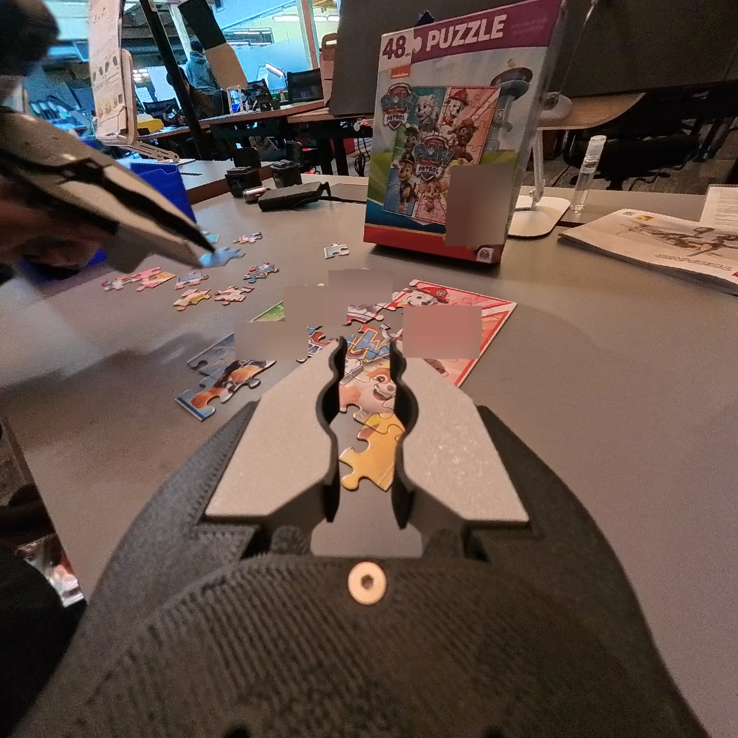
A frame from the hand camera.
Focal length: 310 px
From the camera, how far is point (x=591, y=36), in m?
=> Approximately 0.285 m.
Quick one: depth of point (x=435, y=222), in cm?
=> It's about 36.4 cm away.
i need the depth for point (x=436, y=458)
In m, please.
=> Roughly 0.076 m from the viewpoint.
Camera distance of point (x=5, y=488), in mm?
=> Roughly 1033 mm from the viewpoint.
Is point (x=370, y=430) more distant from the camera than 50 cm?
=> no
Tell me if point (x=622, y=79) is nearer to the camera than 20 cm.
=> no
